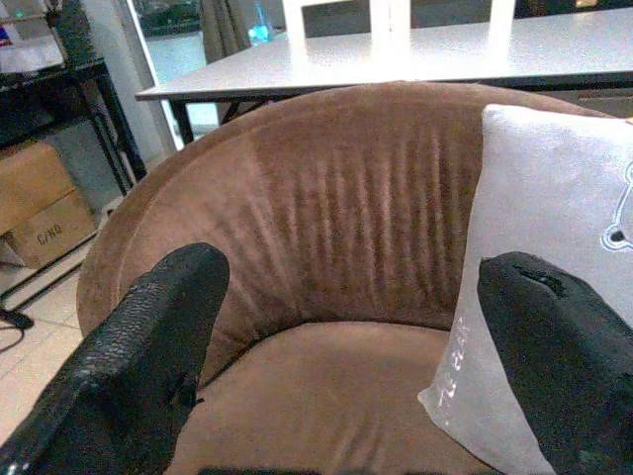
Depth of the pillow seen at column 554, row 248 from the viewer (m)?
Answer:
About 0.362 m.
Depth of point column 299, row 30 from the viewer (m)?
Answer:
About 1.382 m.
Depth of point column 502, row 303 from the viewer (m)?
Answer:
About 0.090 m.
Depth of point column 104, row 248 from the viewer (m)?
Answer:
About 0.576 m.
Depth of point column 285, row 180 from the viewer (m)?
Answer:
About 0.660 m.
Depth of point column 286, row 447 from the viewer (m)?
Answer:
About 0.527 m.
